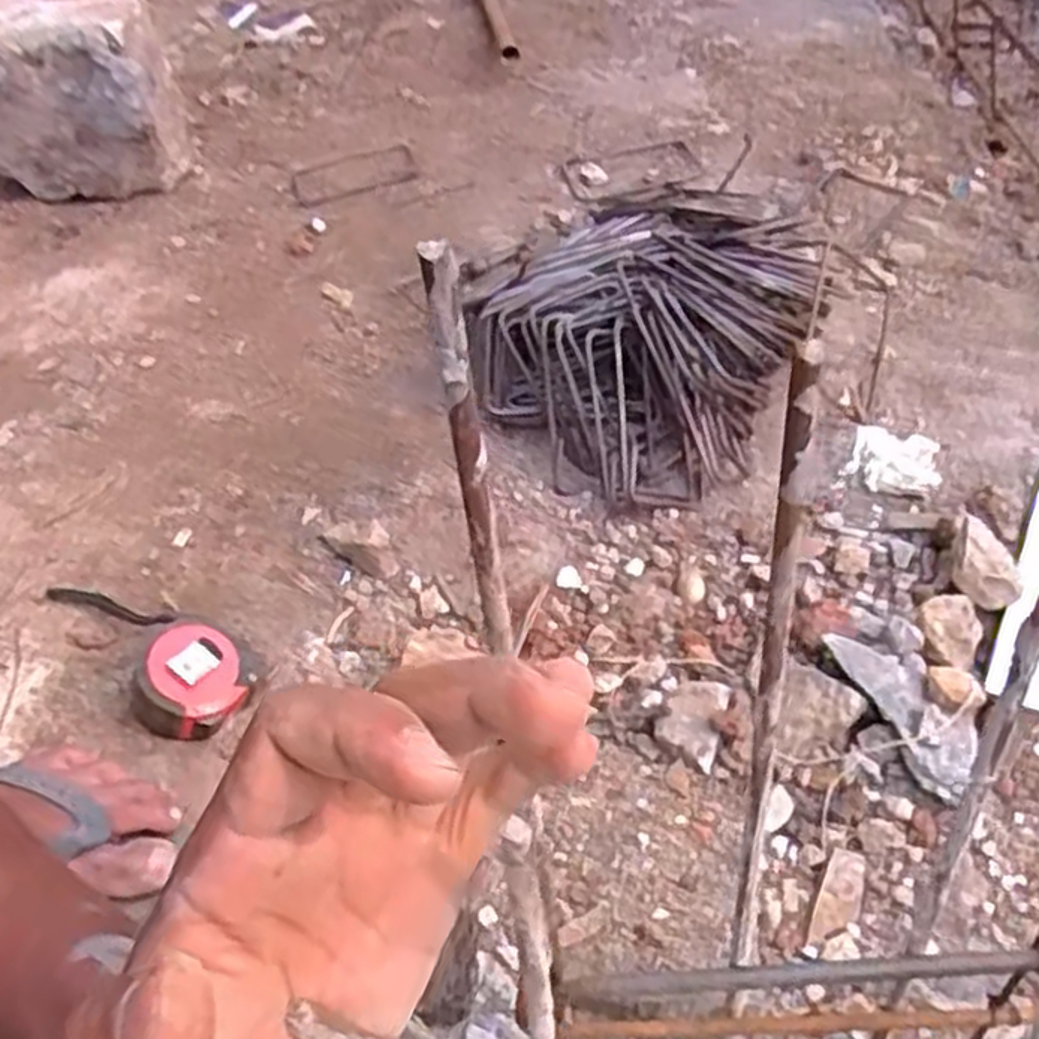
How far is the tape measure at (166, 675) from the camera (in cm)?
70.9
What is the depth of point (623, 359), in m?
0.798
